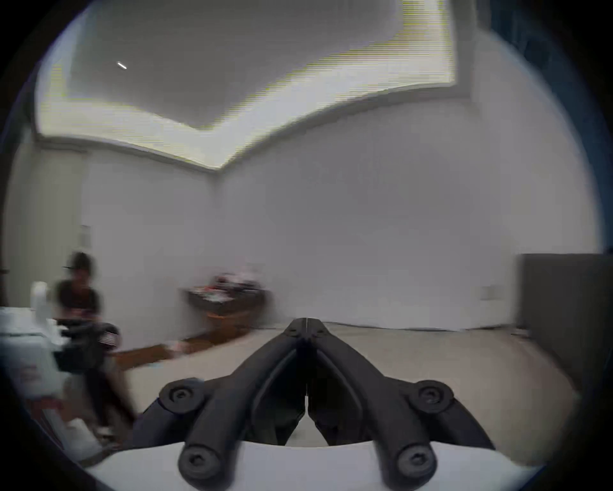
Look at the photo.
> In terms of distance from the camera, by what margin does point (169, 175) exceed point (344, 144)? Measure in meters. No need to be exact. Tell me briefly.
0.3 meters, approximately.
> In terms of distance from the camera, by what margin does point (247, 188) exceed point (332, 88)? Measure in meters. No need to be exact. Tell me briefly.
1.0 meters, approximately.
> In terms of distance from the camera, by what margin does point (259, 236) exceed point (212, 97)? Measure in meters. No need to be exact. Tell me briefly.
0.8 meters, approximately.
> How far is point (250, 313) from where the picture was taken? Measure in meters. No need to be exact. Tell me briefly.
1.5 meters, roughly.
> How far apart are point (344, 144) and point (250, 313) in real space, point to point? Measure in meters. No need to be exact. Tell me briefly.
They're about 1.8 meters apart.
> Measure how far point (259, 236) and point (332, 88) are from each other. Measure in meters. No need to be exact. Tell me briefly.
They're about 1.7 meters apart.
